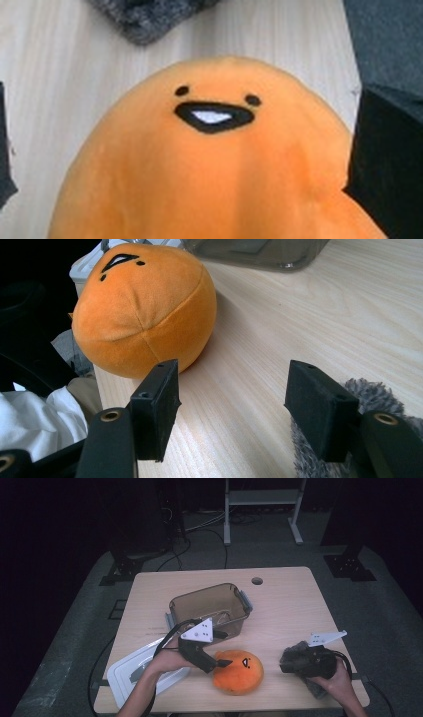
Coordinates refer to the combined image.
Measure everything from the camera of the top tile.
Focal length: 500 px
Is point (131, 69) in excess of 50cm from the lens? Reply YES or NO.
NO
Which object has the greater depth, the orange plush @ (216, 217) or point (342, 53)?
Point (342, 53) is the farther one.
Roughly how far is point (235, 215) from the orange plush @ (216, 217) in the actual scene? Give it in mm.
My estimate is 6mm.
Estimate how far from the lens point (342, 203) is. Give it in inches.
Estimated at 7.2in.
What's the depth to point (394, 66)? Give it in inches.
Roughly 47.7in from the viewpoint.
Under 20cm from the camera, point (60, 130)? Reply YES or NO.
NO
